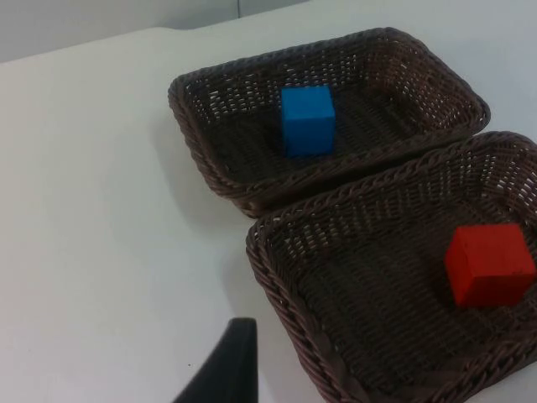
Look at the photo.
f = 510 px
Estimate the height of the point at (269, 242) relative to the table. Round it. It's 5 centimeters up.
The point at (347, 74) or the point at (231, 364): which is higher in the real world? It's the point at (231, 364).
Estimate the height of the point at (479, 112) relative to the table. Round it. Its height is 7 centimeters.
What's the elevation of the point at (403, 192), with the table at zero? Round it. It's 4 centimeters up.
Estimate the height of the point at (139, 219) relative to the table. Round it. Its height is 0 centimeters.
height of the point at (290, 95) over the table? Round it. It's 7 centimeters up.
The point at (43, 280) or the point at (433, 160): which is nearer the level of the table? The point at (43, 280) is lower.
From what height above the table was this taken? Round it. The camera is at 39 centimeters.
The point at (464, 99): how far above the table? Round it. Its height is 6 centimeters.
